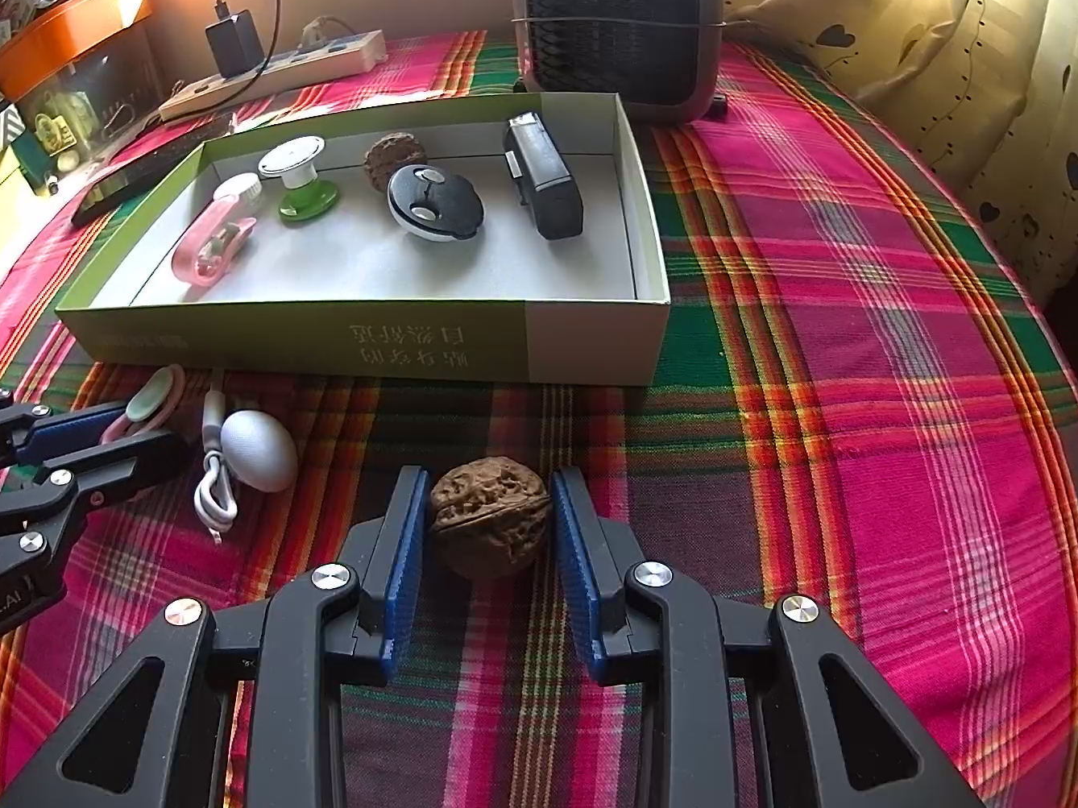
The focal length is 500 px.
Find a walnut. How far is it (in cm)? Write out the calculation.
Pixel: (488, 515)
Opposite edges: (432, 538), (550, 499)
Size in the image = √((550 - 432)² + (538 - 499)²) = 124 px
Actual size ≈ 2.8 cm
Distance = focal length × actual size / size in the image = 500 × 2.8 / 124 = 11.3 cm
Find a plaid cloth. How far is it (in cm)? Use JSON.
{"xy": [850, 380], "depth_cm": 13.5}
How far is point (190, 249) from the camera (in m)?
0.19
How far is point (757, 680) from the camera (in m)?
0.06
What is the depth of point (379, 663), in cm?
6.5
